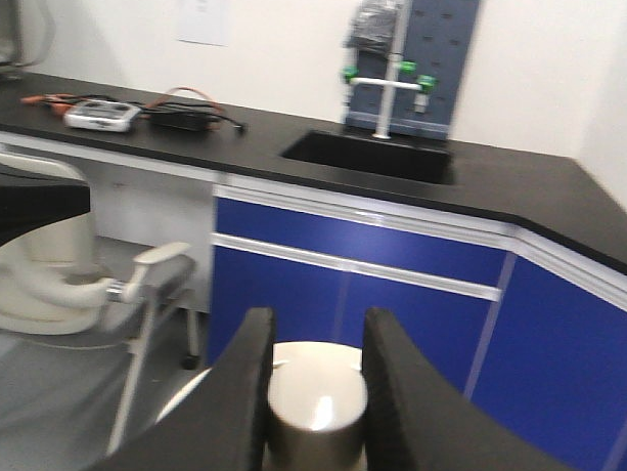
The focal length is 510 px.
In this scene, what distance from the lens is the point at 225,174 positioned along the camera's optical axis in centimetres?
132.3

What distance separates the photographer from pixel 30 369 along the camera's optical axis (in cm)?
163.7

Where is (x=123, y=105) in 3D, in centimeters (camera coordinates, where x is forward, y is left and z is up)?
(151.6, 57.2, 39.0)

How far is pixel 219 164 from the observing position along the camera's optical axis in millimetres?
1301

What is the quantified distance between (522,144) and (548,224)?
0.760 meters

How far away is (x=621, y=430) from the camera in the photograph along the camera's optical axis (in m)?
1.030

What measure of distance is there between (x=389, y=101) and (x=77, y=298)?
3.748ft

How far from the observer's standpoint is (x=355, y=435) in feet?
0.319

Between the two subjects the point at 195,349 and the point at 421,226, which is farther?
the point at 195,349

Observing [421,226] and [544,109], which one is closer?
[421,226]

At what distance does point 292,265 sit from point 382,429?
1.304 metres

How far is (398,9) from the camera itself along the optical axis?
1.572 m

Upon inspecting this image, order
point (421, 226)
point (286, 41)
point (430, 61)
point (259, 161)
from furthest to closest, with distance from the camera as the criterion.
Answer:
point (286, 41) → point (430, 61) → point (259, 161) → point (421, 226)

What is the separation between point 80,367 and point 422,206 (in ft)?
4.021

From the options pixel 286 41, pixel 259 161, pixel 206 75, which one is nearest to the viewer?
pixel 259 161

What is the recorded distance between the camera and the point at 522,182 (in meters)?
1.396

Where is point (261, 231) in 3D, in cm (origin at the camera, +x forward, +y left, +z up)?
(136.9, 14.2, 1.0)

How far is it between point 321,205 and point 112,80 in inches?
51.06

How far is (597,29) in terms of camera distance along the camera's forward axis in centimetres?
158.3

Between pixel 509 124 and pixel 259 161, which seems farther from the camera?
pixel 509 124

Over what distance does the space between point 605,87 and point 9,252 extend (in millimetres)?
1731

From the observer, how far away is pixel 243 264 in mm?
1427

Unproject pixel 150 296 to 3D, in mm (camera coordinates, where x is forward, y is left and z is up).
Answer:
(1243, 398, -149)
